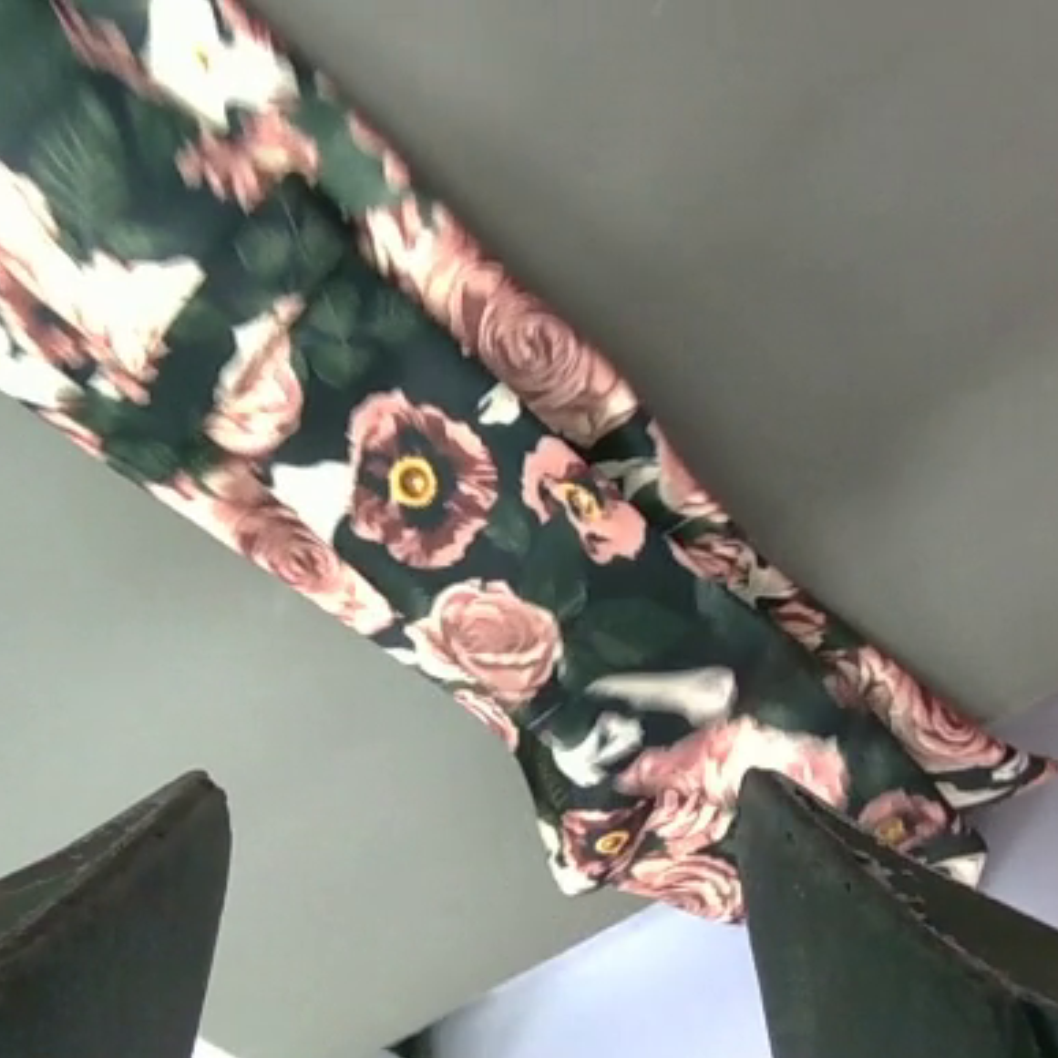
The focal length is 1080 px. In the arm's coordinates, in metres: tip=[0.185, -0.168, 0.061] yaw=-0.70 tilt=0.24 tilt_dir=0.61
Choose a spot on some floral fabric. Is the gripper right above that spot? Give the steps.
Floral fabric: pixel (121, 200)
Going straight down, the gripper lands at: (470, 651)
Error right in the picture ~ -0.045 m
Error up in the picture ~ 0.069 m
Picture right, in the arm's axes = (cos(yaw), sin(yaw)) = (cos(-0.70), sin(-0.70)) = (0.765, -0.644)
Picture up, in the arm's axes = (-sin(yaw), cos(yaw)) = (0.644, 0.765)
Move = error right * picture right + error up * picture up = -0.045 * (0.765, -0.644) + 0.069 * (0.644, 0.765) = (0.010, 0.082) m
Target = tip + move = (0.185, -0.168) + (0.010, 0.082) = (0.195, -0.086) m
Length of the move = sqrt(0.010**2 + 0.082**2) = 0.083 m
Lined up (within 0.02 m)? 0.083 >= 0.02, so no
